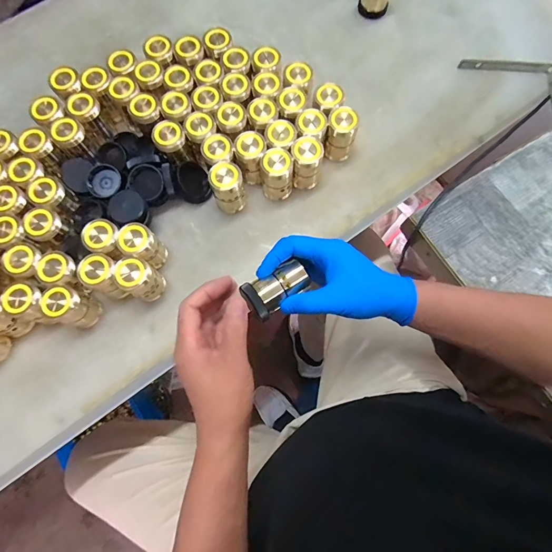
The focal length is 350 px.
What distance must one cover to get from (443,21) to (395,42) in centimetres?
8.6

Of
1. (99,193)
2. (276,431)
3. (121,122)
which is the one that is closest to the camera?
(99,193)

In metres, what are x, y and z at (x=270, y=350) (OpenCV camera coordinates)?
(-0.016, 0.208, 0.987)

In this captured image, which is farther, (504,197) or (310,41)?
(310,41)

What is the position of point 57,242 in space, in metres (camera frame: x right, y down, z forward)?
(-0.261, -0.041, 0.419)

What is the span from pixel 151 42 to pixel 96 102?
107 millimetres

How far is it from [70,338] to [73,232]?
0.427 ft

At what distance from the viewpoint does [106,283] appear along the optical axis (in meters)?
0.40

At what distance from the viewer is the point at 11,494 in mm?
1086

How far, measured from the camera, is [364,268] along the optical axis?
1.206ft

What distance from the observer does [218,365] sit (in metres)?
0.30

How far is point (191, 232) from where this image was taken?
1.482 feet

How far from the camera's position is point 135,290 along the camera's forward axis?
1.285 ft

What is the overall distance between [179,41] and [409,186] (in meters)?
0.35

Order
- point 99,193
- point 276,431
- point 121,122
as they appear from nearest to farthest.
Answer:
point 99,193, point 121,122, point 276,431

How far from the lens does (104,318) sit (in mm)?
432

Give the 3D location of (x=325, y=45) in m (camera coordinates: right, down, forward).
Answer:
(0.076, -0.351, 0.533)

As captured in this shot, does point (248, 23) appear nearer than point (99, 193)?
No

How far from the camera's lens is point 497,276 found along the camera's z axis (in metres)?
0.44

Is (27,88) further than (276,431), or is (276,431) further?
(276,431)

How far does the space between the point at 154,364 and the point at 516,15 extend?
716mm

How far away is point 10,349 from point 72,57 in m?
0.44

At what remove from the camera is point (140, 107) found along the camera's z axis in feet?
1.43
